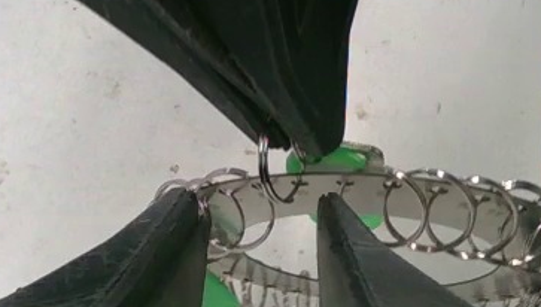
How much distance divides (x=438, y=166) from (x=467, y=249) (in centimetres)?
18.3

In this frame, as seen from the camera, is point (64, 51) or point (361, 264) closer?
point (361, 264)

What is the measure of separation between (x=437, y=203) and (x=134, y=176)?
0.239 m

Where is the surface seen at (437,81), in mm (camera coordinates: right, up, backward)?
(96, 42, -369)

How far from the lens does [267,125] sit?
14.7 centimetres

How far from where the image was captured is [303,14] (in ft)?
0.402

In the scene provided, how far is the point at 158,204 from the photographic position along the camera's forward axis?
131 millimetres

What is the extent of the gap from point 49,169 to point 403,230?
27.0 centimetres

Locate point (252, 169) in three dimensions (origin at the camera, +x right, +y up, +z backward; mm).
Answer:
(-10, -8, -354)

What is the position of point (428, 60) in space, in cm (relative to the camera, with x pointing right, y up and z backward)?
(9.3, 5.5, -37.8)

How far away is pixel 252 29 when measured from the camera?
0.357 ft

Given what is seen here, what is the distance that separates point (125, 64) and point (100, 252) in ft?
1.070

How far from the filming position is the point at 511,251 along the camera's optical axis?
6.41 inches

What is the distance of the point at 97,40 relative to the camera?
431 millimetres

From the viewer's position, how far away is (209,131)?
0.373 meters

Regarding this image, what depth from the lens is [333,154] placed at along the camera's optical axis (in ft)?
0.514

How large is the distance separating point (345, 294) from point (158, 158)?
29.2 centimetres

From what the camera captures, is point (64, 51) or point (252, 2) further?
point (64, 51)

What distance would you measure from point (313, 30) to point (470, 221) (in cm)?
6.4

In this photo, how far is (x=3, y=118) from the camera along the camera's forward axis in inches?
15.94
